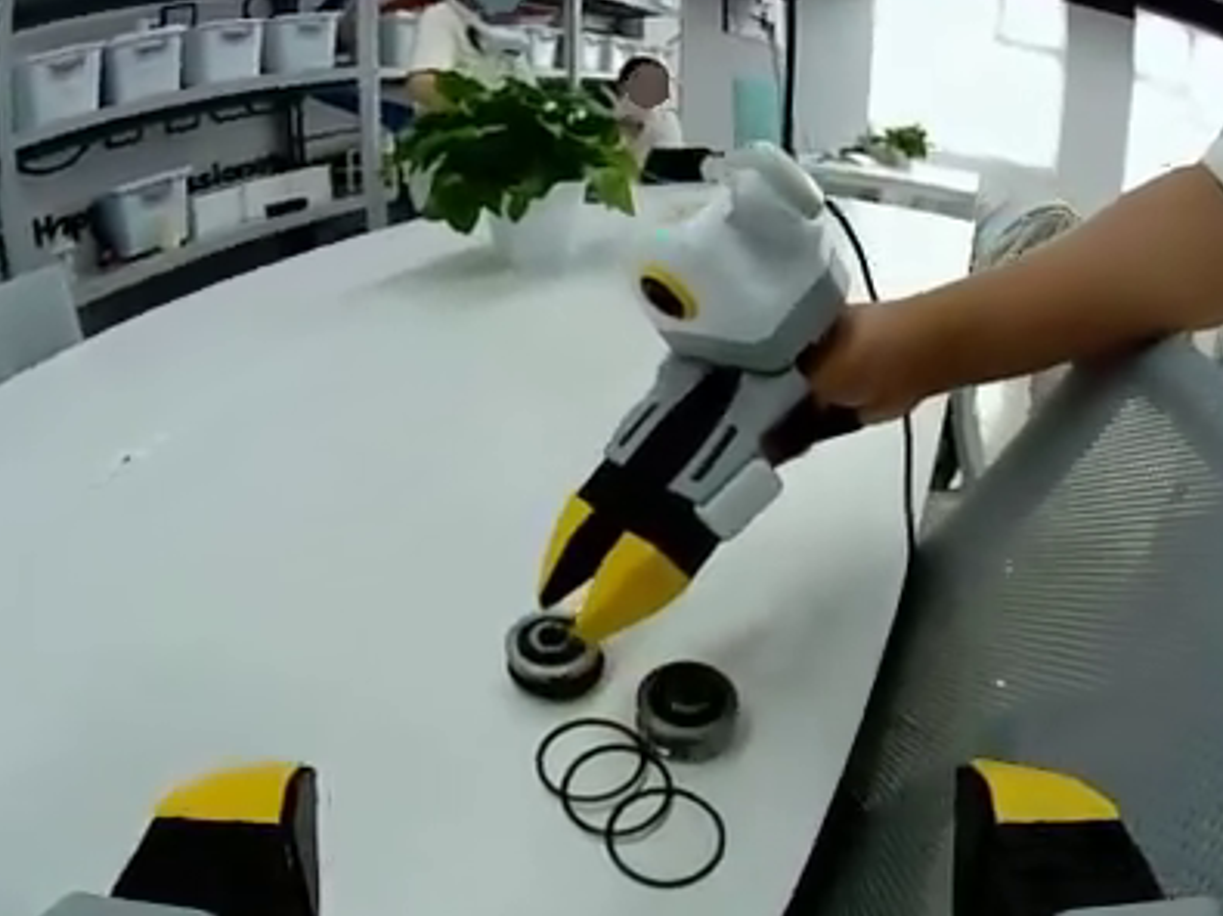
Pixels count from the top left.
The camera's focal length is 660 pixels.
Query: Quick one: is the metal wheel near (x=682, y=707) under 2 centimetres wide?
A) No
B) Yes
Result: A)
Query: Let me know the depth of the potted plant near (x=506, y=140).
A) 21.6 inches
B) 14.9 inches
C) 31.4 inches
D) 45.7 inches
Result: C)
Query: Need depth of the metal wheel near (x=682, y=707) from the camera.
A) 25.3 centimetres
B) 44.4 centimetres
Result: A)
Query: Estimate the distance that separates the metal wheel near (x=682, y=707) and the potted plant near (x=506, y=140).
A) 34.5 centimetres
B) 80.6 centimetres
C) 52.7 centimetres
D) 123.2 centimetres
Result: B)
